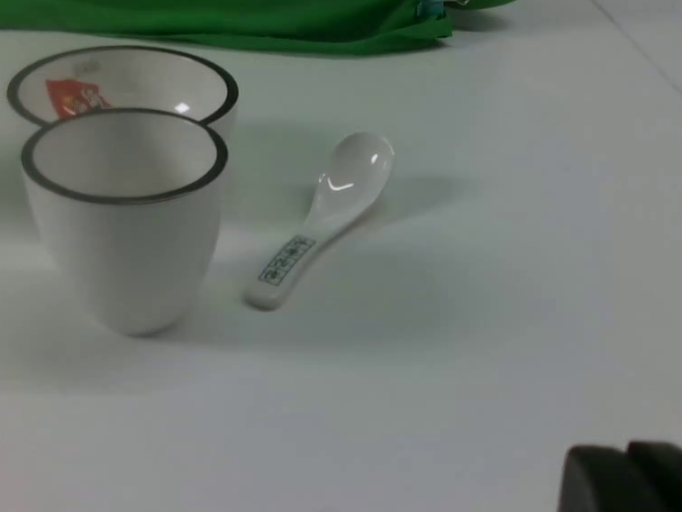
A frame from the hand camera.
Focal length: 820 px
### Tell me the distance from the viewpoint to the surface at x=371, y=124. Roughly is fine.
53 centimetres

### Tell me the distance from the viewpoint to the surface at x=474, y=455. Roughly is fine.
31 centimetres

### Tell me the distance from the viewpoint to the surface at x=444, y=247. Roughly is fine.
42 centimetres

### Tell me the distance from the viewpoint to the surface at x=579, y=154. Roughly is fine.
52 centimetres

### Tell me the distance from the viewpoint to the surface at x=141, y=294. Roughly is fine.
31 centimetres

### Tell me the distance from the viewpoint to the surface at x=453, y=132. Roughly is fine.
54 centimetres

